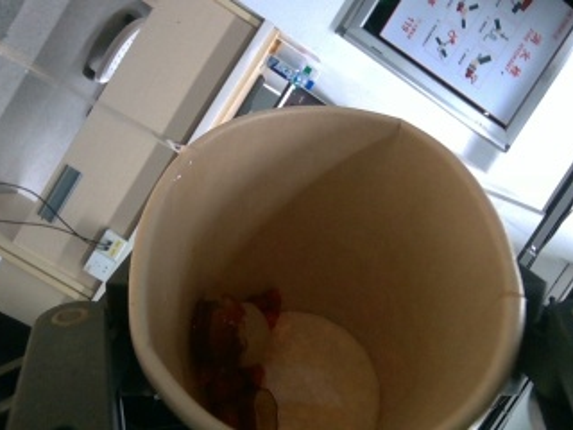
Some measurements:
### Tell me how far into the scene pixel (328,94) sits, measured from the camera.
Roughly 66.1 in

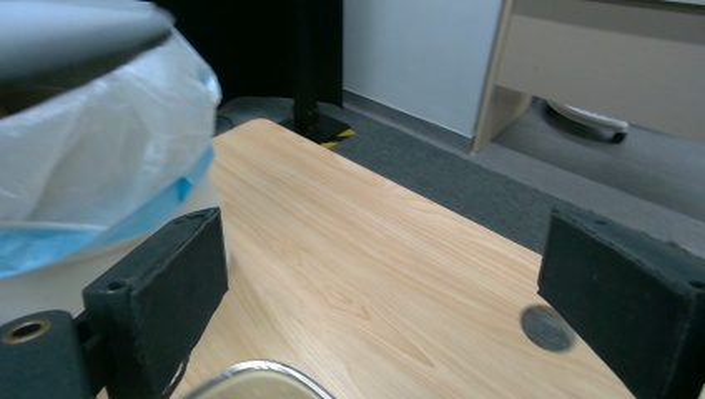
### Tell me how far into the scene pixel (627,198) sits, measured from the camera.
Roughly 53.3 in

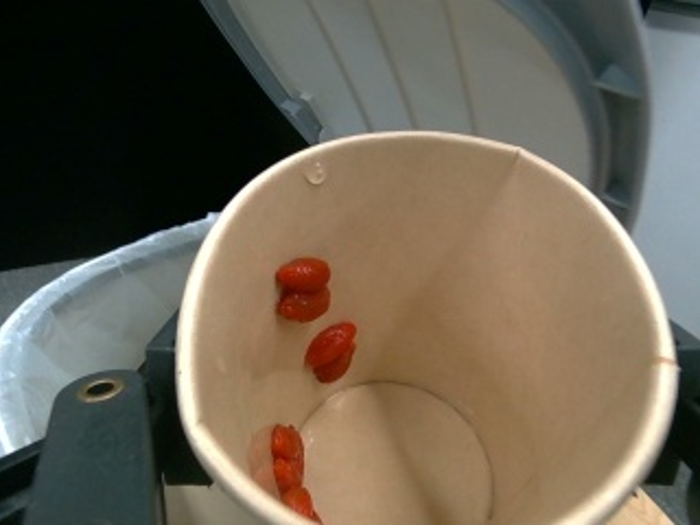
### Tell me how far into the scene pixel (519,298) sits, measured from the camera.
Roughly 4.5 in

